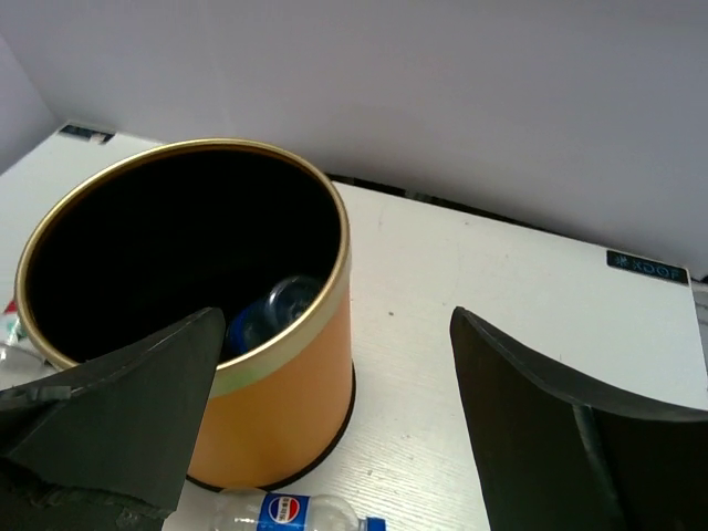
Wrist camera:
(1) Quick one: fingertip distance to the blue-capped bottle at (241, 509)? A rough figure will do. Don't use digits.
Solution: Thirty-three centimetres.
